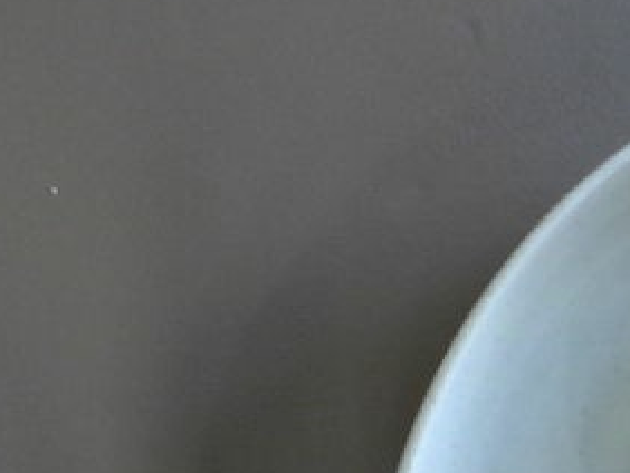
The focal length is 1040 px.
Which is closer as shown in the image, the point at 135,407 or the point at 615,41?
the point at 135,407

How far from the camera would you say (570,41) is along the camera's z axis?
198 mm

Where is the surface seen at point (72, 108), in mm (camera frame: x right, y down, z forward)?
(-42, -22, 180)

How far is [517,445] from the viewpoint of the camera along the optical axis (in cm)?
18.4

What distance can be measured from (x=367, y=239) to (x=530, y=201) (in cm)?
3.2

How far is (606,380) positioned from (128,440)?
8.6cm

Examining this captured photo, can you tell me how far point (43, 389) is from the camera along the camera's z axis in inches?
6.95

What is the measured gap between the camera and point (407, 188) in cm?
19.0

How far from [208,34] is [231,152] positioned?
0.072ft

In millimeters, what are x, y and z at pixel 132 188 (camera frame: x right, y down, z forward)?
(-32, -8, 181)

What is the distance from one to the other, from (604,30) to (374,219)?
59 millimetres

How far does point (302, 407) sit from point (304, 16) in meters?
0.070

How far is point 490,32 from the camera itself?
0.640 ft

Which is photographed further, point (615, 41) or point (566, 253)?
point (615, 41)

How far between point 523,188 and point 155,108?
0.228 feet

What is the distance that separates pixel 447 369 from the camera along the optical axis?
16.9cm

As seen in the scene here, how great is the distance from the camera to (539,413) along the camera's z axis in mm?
186

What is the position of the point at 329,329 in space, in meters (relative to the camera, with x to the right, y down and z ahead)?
(0.003, 0.016, 0.186)

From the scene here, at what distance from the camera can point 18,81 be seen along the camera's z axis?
0.587 ft

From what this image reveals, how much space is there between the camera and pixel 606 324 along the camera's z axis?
0.188 m
